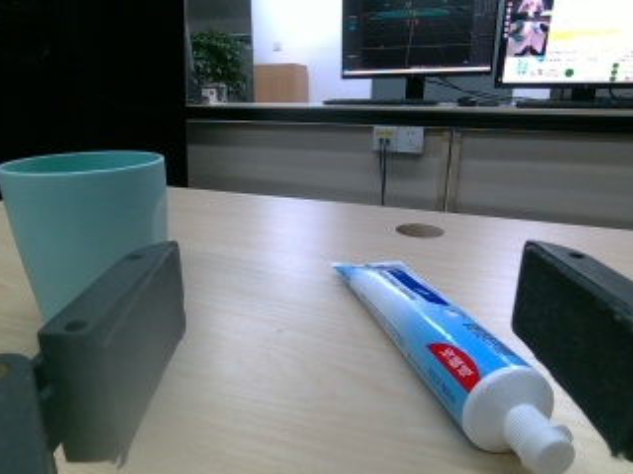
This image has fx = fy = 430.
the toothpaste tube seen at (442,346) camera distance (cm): 18.8
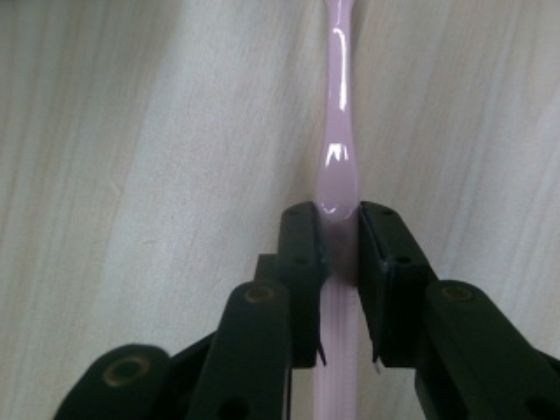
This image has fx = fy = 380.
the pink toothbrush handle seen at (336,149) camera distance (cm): 12.0
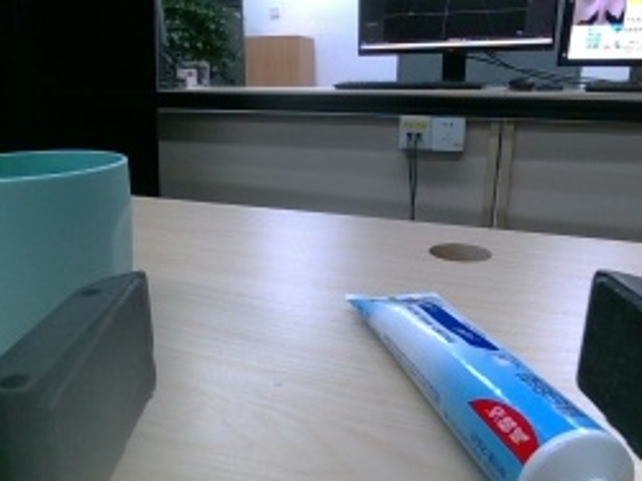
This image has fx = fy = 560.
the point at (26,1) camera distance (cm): 126.8
